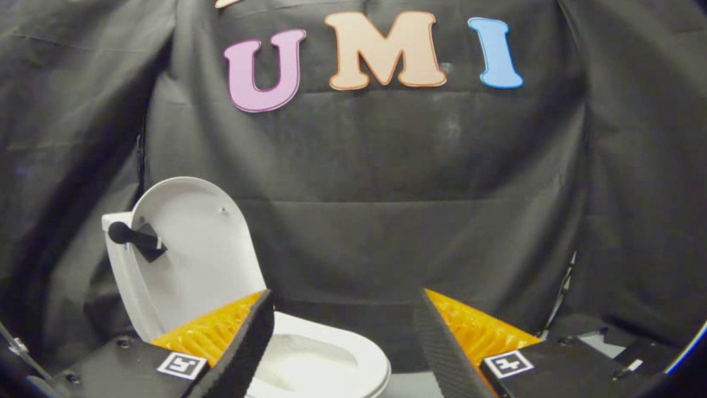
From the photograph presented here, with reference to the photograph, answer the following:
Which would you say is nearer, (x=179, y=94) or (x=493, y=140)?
(x=493, y=140)

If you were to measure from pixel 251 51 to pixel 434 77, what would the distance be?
60.1 cm

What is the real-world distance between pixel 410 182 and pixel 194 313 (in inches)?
26.70

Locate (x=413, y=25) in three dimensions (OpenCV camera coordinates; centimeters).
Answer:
(18.0, -58.3, 67.4)

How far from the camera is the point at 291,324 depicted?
613mm

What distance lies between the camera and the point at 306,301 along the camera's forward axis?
2.844 ft

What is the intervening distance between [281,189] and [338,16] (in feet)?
2.122

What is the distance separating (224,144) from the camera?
848mm

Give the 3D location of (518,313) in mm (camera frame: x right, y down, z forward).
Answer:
(574, 468, 794)

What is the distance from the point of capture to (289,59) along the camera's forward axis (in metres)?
0.762

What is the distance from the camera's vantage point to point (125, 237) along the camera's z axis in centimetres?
37.1

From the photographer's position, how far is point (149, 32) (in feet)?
2.222

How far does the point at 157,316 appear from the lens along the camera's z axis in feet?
1.280

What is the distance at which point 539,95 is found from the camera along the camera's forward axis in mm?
686

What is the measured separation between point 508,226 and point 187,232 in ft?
2.861

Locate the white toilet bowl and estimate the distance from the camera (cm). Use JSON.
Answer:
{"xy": [319, 373], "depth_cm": 50.2}

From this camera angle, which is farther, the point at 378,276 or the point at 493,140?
the point at 378,276
